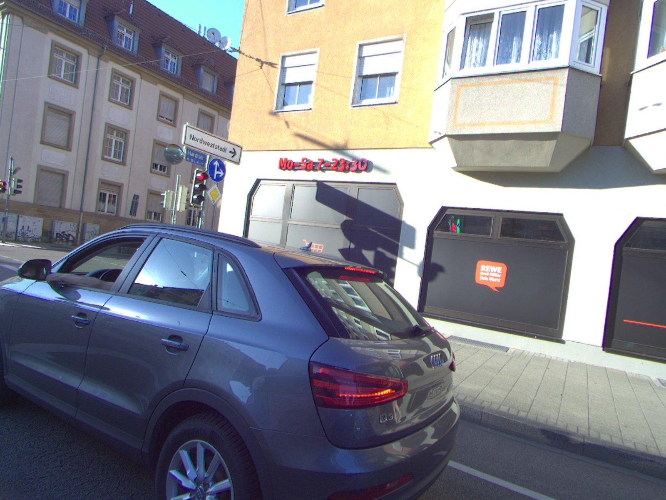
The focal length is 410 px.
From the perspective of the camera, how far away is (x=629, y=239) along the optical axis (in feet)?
25.0

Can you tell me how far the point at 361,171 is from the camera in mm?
10449

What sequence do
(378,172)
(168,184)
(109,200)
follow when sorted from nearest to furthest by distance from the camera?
(378,172) < (109,200) < (168,184)

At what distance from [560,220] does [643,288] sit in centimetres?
184

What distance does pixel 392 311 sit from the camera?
2.59 metres

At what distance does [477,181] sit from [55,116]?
24608 millimetres

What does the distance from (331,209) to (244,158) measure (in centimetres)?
349

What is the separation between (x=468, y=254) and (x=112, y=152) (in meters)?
25.2

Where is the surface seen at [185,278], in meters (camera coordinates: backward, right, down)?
(-2.91, -1.04, 0.20)

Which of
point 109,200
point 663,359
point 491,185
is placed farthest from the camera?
point 109,200

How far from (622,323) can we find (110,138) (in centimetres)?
2829

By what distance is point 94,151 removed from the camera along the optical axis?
83.2ft

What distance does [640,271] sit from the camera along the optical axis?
7493 mm

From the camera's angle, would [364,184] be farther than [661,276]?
Yes

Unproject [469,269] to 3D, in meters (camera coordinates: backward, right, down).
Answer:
(-9.02, 3.01, 0.42)

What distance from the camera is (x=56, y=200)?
2407 cm

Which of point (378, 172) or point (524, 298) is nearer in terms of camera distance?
point (524, 298)

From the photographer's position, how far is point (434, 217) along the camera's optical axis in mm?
9447

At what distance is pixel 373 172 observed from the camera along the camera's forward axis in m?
10.3

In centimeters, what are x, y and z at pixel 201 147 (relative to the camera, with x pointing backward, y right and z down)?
(-1025, -324, -243)

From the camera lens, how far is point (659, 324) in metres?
7.30

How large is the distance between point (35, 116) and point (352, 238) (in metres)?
21.6

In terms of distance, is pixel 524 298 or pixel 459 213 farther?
pixel 459 213
